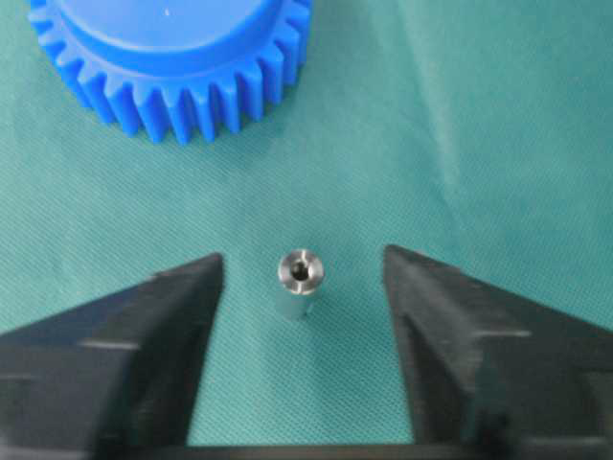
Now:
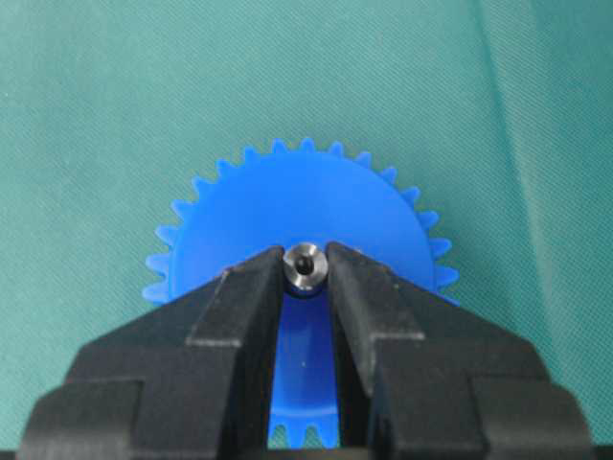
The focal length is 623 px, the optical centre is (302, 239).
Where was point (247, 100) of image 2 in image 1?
out of view
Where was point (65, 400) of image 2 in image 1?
on the gripper
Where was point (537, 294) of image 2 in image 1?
[401, 29]
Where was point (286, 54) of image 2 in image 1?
out of view
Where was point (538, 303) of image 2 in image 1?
[402, 36]
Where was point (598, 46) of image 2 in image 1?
out of view
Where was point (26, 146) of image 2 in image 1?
out of view
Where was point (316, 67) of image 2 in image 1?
out of view
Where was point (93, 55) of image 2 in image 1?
out of view
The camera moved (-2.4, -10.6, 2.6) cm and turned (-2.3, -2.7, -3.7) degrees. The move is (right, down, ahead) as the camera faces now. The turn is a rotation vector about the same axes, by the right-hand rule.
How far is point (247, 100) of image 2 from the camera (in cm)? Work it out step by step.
Match in image 1: out of view, so can't triangulate
Depth by eye: about 22.4 cm
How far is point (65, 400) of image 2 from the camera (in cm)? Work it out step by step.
Match in image 1: it moves with the camera, so can't triangulate
Depth by eye: about 7.6 cm
